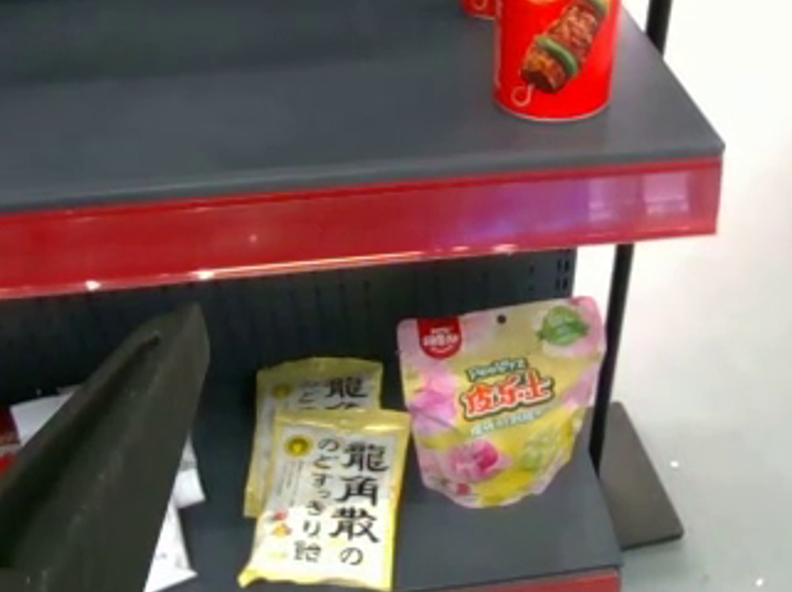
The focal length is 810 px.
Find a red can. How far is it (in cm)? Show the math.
Pixel: (566, 16)
Edges: (493, 14), (617, 20)
Apparent size = √((617 − 493)² + (20 − 14)²) = 124 px
Actual size ≈ 6.4 cm
Distance = focal length × actual size ÷ apparent size = 810 × 6.4 ÷ 124 = 41.8 cm
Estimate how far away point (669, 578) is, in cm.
132.8
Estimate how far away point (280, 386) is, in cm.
85.9
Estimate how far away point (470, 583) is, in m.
0.730
